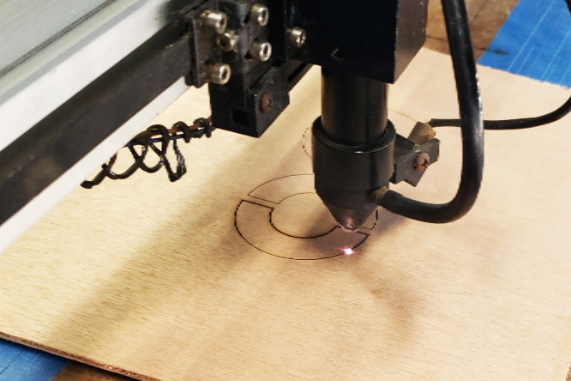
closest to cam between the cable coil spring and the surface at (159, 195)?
cable coil spring
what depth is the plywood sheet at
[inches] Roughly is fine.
19
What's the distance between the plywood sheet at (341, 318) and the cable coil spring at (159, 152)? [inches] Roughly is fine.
4
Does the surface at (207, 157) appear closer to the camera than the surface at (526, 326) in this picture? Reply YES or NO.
NO
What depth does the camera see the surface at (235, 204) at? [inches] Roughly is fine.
22
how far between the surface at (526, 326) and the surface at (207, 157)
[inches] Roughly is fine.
7
